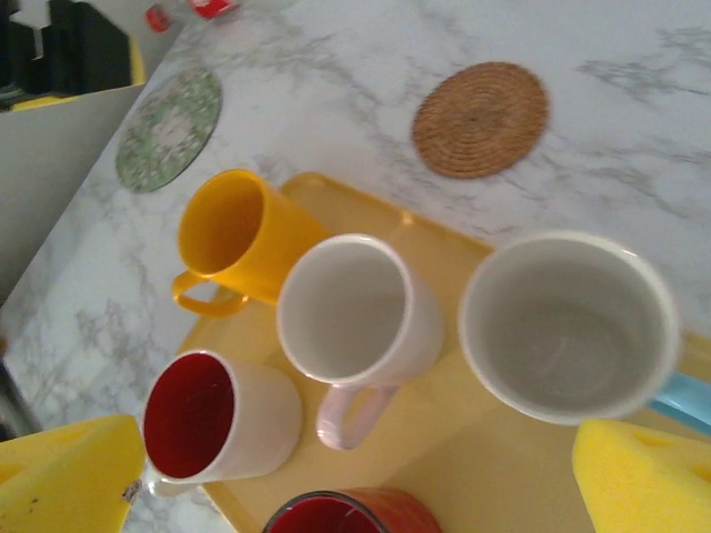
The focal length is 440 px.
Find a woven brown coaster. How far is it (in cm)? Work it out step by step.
Location: (479, 119)
Edge pixels: (421, 160), (540, 82)
Span in pixels = √((540 − 421)² + (160 − 82)²) = 142 px
True span ≈ 10.7 cm
Depth = focal length × true span ÷ span in pixels = 440 × 10.7 ÷ 142 = 33.2 cm
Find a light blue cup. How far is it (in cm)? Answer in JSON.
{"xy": [567, 328], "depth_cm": 26.5}
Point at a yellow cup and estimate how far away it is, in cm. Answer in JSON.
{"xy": [239, 232], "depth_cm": 34.8}
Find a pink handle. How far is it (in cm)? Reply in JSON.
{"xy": [334, 429], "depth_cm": 22.7}
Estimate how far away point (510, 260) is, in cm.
20.6
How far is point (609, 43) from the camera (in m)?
0.33
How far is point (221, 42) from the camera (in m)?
0.56
